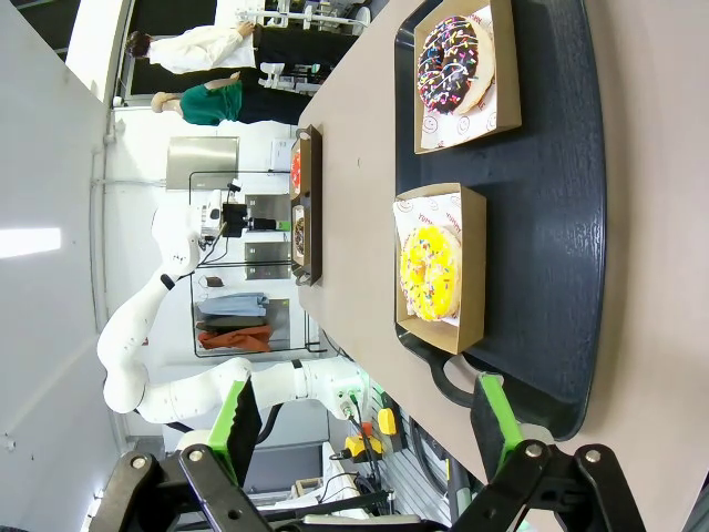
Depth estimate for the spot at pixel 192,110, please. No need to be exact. From the lens, the spot at pixel 192,110 is about 251cm away.
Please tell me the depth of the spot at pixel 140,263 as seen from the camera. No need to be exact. From the viewpoint of this photo, the spot at pixel 140,263 is 380cm away.
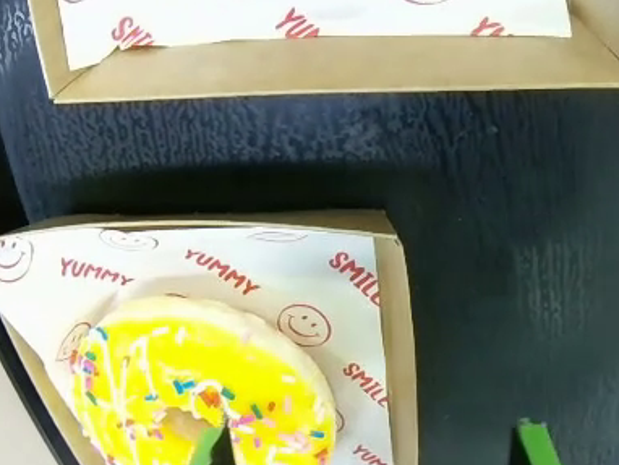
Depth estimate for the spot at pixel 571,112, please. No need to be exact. From the lens, the spot at pixel 571,112 is about 14cm away.
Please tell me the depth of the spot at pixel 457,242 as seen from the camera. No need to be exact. From the viewpoint of this photo, the spot at pixel 457,242 is 17cm away.
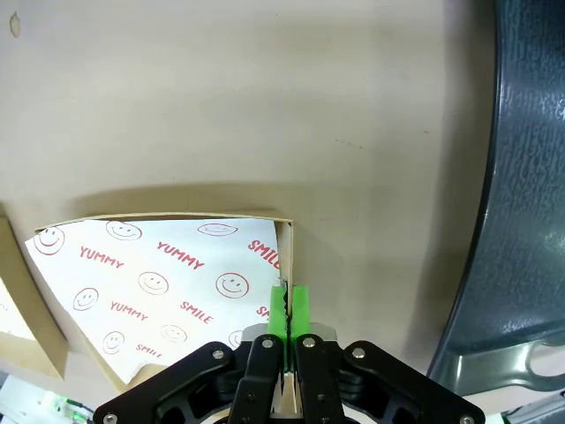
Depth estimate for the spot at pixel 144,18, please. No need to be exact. From the lens, the spot at pixel 144,18 is about 11cm away.
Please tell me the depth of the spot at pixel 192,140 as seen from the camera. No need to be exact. From the viewpoint of this photo, the spot at pixel 192,140 is 13cm away.
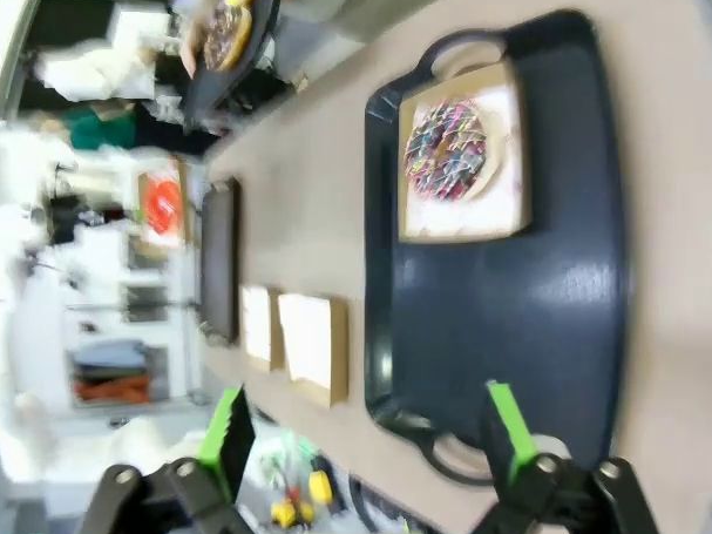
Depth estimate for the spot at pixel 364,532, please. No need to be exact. From the lens, the spot at pixel 364,532 is about 75cm away.
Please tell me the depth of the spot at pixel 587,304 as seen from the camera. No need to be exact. From the viewpoint of this photo, the spot at pixel 587,304 is 28cm away.
